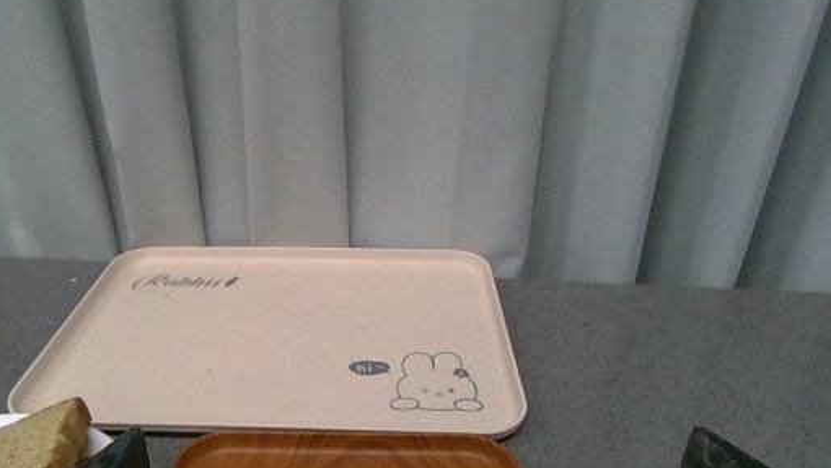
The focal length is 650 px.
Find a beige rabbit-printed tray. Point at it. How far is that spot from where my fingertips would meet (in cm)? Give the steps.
Where the fingertips would meet: at (400, 443), depth ≈ 10.0 cm
Beige rabbit-printed tray: at (188, 338), depth ≈ 55.4 cm
Forward = object depth − fingertip depth = 55.4 − 10.0 = 45.4 cm
Right of the fingertips ≈ -14.6 cm
Down from the fingertips ≈ 1.2 cm
Total distance = √(forward² + right² + down²) = √(45.4² + (-14.6)² + 1.2²) = 47.7 cm
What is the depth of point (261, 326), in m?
0.567
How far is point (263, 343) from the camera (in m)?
0.547
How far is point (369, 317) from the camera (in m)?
0.578
